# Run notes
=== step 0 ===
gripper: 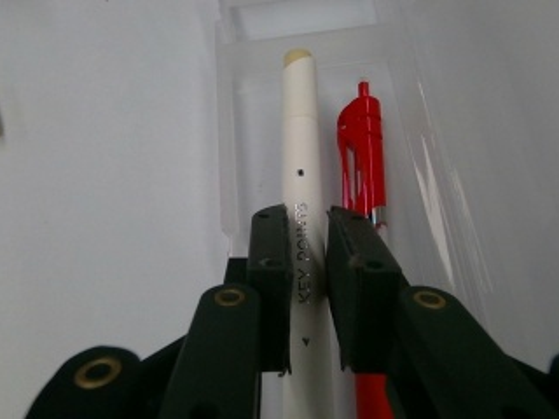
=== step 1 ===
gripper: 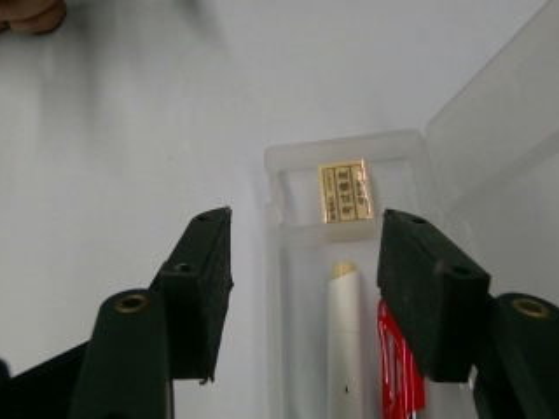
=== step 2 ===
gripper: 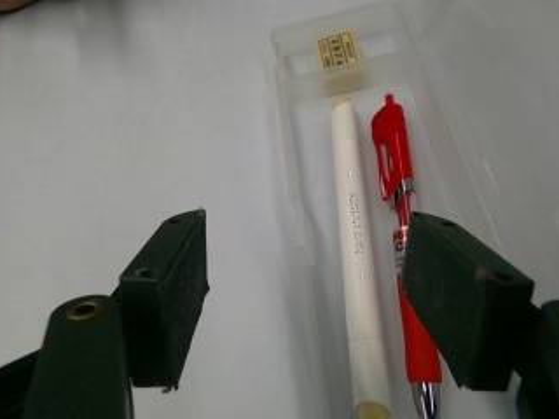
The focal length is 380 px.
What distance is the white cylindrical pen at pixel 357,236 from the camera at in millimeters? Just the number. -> 157
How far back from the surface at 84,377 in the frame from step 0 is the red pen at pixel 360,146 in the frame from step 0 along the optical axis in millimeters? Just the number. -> 81
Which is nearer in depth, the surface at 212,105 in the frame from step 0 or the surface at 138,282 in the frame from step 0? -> surface at 138,282 in the frame from step 0
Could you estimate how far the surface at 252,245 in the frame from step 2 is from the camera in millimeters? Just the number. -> 179
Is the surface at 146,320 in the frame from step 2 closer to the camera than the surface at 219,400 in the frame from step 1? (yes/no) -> yes
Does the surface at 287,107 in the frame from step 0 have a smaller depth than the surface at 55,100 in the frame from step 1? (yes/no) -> yes
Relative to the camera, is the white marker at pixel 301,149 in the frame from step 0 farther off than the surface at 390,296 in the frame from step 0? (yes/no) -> yes
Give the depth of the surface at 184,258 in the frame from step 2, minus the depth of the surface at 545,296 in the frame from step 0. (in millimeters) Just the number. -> -47
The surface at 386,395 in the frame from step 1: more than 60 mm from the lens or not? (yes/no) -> yes
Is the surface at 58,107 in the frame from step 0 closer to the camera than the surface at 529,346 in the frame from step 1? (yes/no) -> no
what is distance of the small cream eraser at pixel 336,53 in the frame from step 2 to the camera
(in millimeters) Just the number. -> 208
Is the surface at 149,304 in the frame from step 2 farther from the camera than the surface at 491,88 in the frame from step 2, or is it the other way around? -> surface at 491,88 in the frame from step 2
